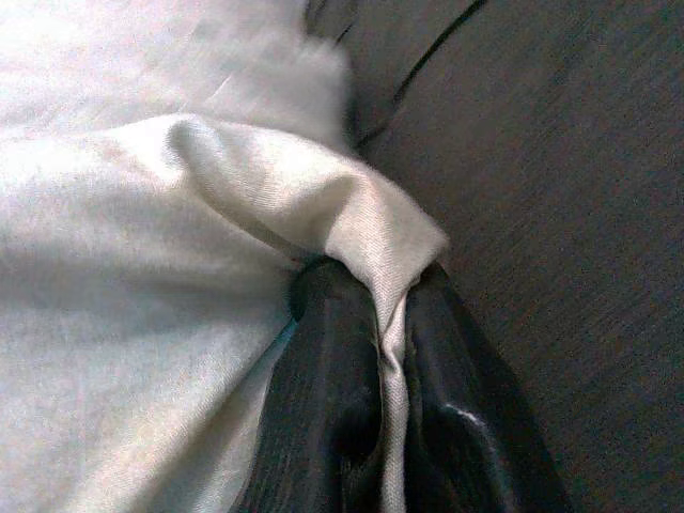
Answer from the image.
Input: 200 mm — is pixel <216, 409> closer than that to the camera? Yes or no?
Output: Yes
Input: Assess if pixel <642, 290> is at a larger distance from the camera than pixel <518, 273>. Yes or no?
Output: No
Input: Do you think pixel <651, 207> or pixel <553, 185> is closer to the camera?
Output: pixel <651, 207>
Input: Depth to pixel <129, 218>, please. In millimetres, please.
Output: 76
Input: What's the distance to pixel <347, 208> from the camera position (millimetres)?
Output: 81
